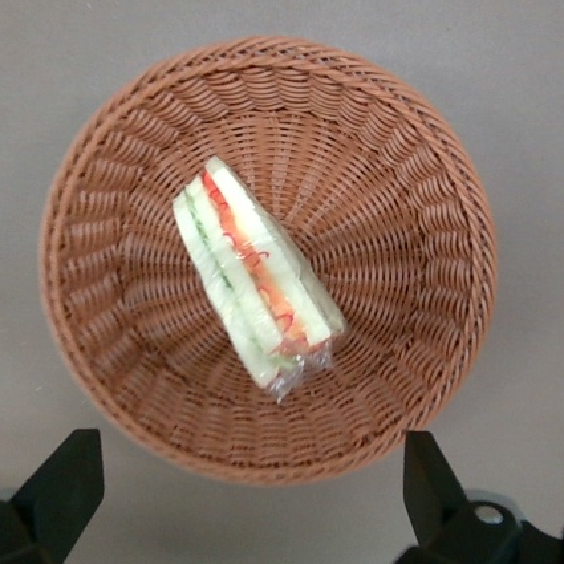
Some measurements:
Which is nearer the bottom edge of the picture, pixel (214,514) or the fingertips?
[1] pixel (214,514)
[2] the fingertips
[1] pixel (214,514)

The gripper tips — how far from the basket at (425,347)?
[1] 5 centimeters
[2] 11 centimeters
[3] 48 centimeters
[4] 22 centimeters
[4] 22 centimeters

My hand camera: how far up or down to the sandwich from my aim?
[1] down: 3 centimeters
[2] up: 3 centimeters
[2] up: 3 centimeters

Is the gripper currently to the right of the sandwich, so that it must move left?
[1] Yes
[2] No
[1] Yes

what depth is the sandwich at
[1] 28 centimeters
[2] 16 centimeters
[1] 28 centimeters

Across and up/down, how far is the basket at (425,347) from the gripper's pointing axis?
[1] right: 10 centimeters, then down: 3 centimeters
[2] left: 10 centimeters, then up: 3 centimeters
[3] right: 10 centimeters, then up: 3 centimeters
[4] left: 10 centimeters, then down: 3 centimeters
[1] right: 10 centimeters, then down: 3 centimeters

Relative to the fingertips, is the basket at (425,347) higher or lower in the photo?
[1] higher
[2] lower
[1] higher

